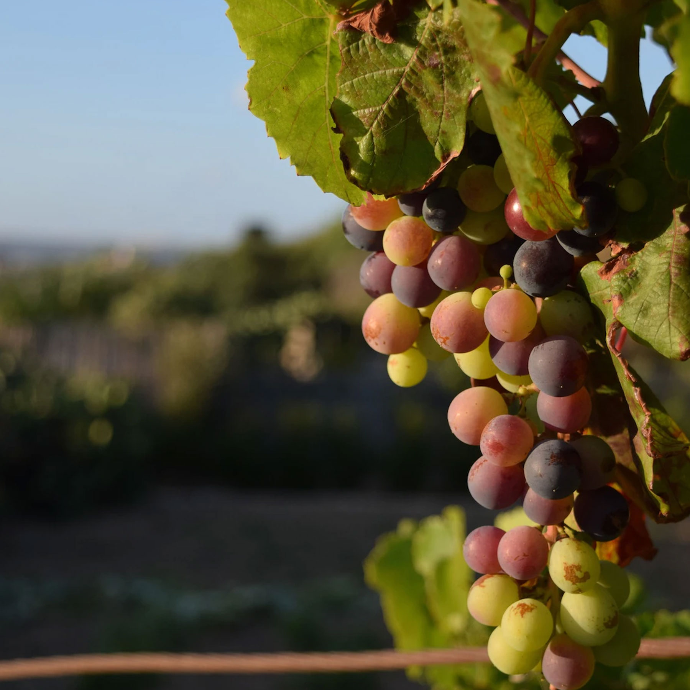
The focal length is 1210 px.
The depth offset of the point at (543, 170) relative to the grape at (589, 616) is -5.0 cm.
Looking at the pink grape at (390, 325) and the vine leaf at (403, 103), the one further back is the pink grape.
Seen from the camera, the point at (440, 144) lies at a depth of 29.0 cm.
